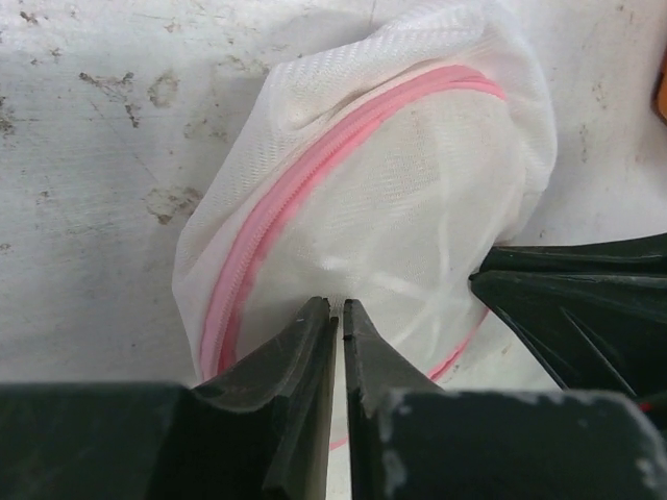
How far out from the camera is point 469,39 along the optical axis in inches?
5.76

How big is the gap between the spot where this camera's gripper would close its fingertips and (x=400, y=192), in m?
0.044

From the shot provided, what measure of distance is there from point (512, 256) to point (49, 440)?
0.196 m

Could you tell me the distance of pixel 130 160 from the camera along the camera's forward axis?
0.126 metres

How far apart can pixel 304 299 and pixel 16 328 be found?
0.078 metres

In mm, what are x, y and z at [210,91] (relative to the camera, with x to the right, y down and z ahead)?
(-36, -47, 134)

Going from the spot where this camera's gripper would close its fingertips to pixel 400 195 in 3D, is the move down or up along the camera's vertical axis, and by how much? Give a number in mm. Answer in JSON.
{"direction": "up", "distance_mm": 37}

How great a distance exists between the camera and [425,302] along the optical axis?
0.600 feet

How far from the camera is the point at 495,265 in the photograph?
20.3 centimetres

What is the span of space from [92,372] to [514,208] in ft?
0.580

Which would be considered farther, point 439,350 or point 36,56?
point 439,350

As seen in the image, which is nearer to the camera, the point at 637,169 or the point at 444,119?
the point at 444,119

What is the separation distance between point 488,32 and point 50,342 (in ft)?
0.546

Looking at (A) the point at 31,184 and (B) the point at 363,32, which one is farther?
(B) the point at 363,32

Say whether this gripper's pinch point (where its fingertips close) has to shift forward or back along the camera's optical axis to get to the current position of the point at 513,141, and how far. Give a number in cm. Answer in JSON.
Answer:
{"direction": "forward", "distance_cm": 3.2}

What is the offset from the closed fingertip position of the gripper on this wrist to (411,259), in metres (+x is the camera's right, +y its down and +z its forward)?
(0.028, -0.015, 0.019)

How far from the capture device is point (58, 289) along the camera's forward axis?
123 mm

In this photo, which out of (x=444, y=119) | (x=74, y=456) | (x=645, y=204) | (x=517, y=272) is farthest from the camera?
(x=645, y=204)

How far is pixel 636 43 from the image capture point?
304 millimetres

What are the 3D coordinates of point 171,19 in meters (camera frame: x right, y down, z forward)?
(-0.043, -0.062, 0.123)

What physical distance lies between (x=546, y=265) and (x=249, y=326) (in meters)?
0.134

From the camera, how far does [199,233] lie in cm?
13.2

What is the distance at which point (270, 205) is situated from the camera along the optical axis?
12.5cm

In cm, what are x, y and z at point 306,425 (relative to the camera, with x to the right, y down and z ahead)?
(-0.5, 3.4, 8.8)

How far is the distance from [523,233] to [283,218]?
0.642 feet

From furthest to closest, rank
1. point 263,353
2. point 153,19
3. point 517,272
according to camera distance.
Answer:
point 517,272 → point 153,19 → point 263,353

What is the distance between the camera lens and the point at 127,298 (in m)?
0.135
